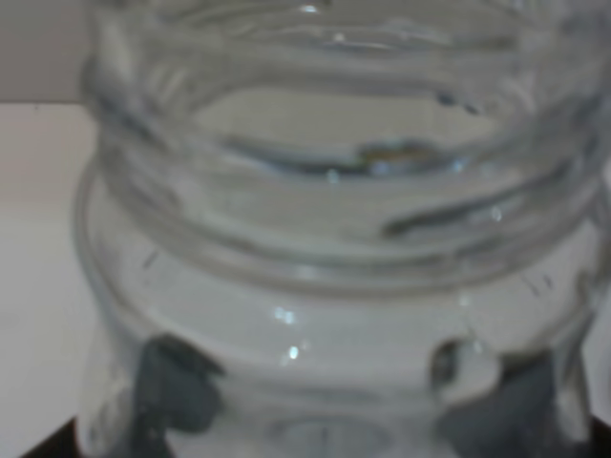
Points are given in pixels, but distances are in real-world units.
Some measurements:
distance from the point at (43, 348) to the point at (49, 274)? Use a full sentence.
The vector from the point at (43, 348) to the point at (49, 274) has a length of 4.3 centimeters.
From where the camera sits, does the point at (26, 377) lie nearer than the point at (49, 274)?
yep
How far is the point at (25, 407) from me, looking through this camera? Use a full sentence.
Measured from the camera, the point at (25, 407) is 23.0 centimeters away.
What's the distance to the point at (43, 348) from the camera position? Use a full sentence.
The estimated depth of the point at (43, 348) from the camera is 24.9 centimeters.
